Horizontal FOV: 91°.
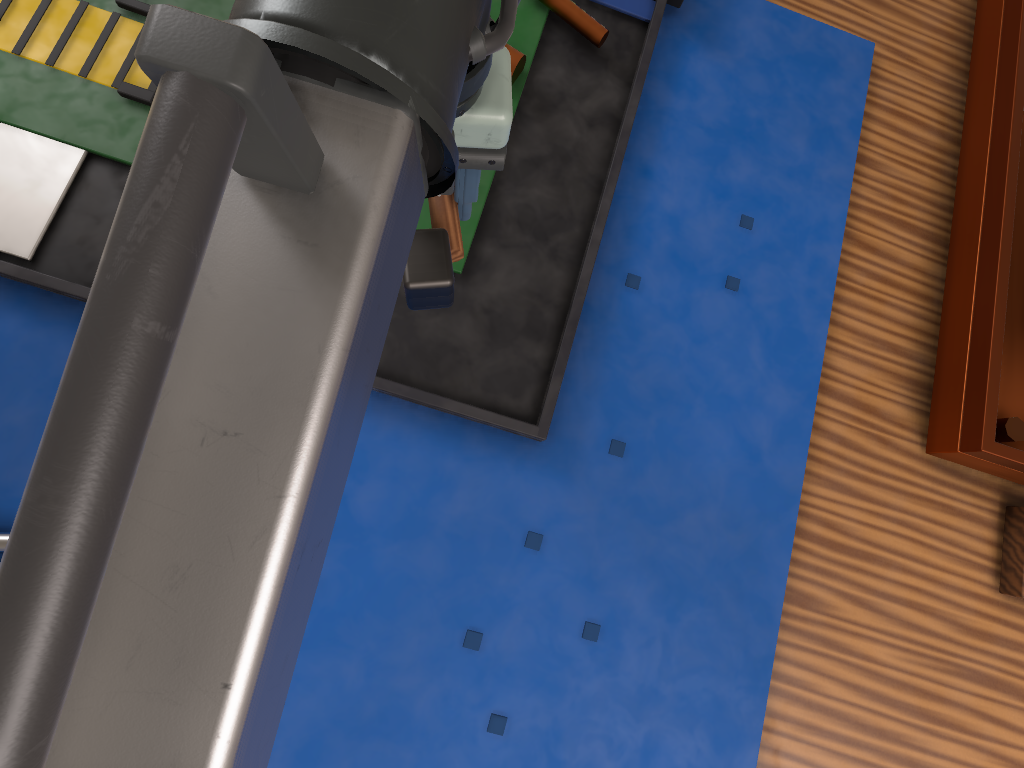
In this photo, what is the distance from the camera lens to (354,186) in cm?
14.0

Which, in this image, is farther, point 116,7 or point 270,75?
point 116,7

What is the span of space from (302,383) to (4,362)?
529 millimetres

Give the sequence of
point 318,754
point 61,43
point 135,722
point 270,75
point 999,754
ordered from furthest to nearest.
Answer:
point 999,754
point 61,43
point 318,754
point 135,722
point 270,75

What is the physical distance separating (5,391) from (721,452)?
0.695 metres

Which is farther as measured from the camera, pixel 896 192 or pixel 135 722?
pixel 896 192

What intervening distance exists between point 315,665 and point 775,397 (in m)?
0.539

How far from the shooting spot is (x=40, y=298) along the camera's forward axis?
1.578 feet

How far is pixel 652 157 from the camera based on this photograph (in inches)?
23.53

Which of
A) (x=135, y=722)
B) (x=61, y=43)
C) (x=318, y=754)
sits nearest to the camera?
(x=135, y=722)

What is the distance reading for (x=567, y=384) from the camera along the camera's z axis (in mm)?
536

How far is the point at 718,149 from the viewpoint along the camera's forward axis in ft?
2.008

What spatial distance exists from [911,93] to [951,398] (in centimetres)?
42.2

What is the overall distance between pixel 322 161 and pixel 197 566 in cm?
11.1

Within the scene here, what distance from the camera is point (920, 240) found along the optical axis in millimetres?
643

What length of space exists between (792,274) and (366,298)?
593 mm

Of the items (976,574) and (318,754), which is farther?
(976,574)

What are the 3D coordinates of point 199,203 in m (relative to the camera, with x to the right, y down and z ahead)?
(-0.059, -0.034, 0.095)

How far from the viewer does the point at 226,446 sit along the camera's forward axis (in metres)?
0.132

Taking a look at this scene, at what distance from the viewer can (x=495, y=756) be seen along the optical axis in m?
0.465

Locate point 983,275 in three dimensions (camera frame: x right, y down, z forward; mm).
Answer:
(546, -126, 587)

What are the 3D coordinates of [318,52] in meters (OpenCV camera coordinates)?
(-0.049, -0.085, 0.130)

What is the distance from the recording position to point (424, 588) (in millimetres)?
482
